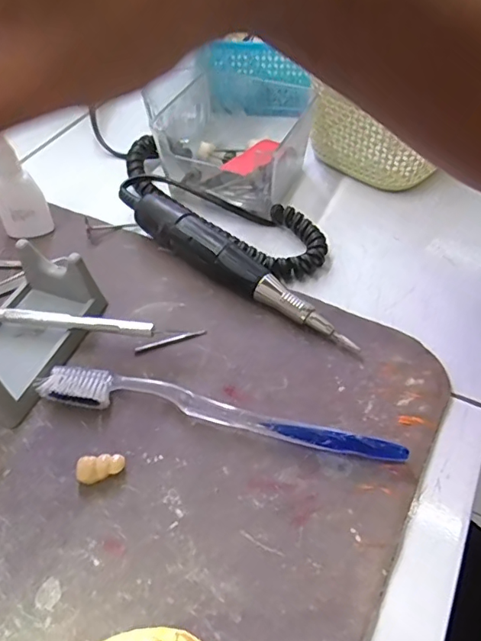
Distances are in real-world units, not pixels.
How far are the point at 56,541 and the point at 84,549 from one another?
14 mm

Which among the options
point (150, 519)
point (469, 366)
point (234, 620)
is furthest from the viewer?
point (469, 366)

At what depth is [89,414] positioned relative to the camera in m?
0.273

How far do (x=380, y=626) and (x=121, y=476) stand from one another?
13.2cm

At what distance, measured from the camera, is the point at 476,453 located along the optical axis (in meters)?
0.259

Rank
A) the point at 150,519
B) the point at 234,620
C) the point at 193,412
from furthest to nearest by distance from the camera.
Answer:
the point at 193,412, the point at 150,519, the point at 234,620

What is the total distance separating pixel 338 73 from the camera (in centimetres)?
20.0

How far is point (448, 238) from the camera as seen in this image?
0.366m

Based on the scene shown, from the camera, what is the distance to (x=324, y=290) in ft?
1.103

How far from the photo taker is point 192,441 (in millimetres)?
263

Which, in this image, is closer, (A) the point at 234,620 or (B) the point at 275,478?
(A) the point at 234,620

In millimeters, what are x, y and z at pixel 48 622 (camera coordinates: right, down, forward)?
(-79, 124, 210)

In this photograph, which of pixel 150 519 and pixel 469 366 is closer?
pixel 150 519

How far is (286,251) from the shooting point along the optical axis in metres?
0.375

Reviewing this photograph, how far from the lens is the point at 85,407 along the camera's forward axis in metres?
0.275

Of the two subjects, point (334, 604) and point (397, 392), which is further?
point (397, 392)

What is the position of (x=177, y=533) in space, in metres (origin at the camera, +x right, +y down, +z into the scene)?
(-0.029, 0.097, 0.232)

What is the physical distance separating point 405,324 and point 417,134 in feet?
0.395

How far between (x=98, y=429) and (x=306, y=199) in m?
0.237

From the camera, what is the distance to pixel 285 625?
208mm

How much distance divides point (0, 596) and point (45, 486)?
0.159 ft

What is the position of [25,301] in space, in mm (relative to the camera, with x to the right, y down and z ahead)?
(-135, -12, 323)

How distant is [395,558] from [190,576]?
0.090 meters
